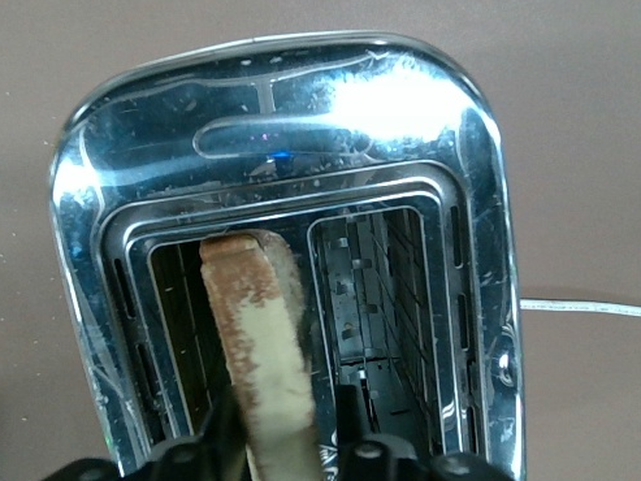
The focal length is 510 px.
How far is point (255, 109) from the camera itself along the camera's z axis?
0.15 m

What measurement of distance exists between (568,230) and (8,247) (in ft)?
1.27

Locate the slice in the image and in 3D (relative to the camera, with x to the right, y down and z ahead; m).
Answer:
[259,332], at (-0.017, 0.025, 0.138)

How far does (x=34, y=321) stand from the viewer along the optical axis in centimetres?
35.6

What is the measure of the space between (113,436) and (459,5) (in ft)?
0.99

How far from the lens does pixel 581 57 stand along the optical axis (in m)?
0.32

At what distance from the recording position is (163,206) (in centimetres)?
15.5

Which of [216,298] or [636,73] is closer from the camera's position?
[216,298]

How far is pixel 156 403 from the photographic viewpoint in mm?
176

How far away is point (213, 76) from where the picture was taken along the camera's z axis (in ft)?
0.49

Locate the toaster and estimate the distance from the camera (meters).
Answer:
(280, 109), 0.149 meters

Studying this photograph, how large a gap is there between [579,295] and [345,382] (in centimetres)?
18.8

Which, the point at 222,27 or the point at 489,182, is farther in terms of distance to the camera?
the point at 222,27

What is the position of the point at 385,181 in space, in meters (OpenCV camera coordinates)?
(0.020, -0.019, 0.157)

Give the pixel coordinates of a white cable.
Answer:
[626, 308]

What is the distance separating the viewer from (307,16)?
0.31 metres

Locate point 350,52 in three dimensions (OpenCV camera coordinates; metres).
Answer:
(0.009, -0.057, 0.150)

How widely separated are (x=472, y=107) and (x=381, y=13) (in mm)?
187

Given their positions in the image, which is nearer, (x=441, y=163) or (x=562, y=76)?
(x=441, y=163)

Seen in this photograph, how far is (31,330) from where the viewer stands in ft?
1.17
